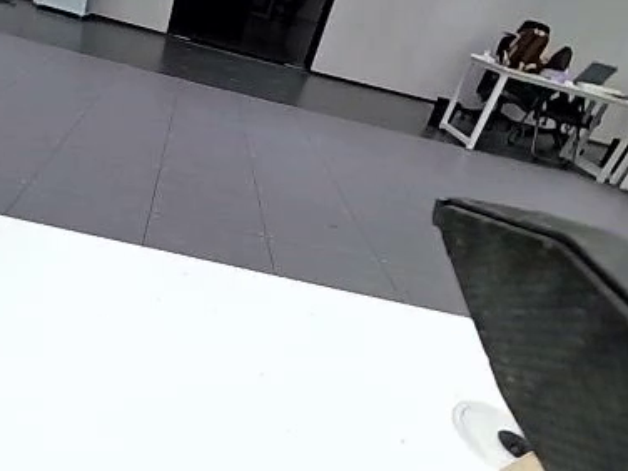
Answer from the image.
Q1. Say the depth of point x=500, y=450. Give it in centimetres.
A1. Estimated at 37.9 centimetres.

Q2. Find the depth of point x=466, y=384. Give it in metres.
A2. Around 0.432 metres.

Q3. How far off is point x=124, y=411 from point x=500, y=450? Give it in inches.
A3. roughly 10.0 inches

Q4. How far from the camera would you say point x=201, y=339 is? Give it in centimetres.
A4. 36.5 centimetres.

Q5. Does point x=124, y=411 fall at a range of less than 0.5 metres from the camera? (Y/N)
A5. Y

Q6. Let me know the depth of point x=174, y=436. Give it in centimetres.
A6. About 28.6 centimetres from the camera.

